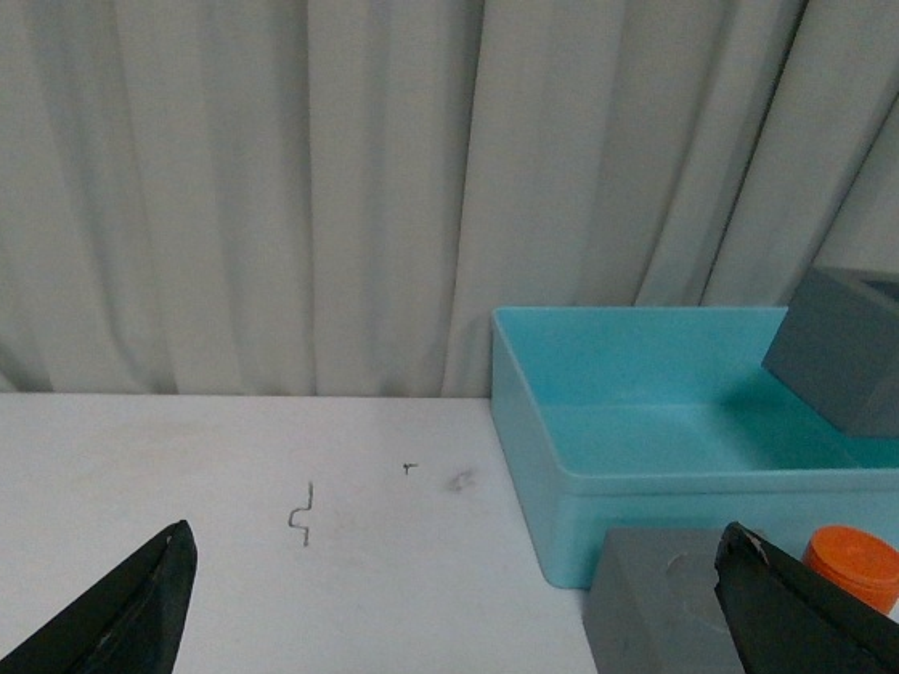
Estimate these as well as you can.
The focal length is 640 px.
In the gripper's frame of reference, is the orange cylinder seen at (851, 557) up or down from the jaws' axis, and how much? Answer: Move the gripper 17.3 cm down.
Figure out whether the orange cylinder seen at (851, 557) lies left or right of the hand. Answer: I'd say right.
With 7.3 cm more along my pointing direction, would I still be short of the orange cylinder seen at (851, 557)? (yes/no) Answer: yes
